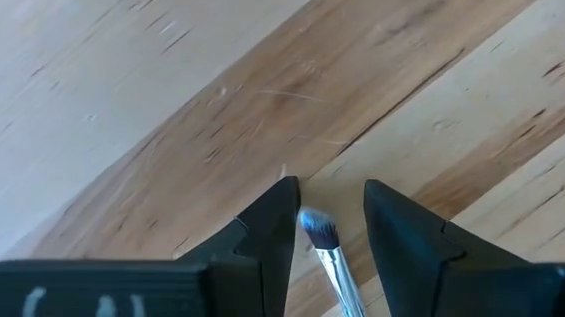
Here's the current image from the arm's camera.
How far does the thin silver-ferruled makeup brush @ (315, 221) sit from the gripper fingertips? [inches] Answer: 0.5
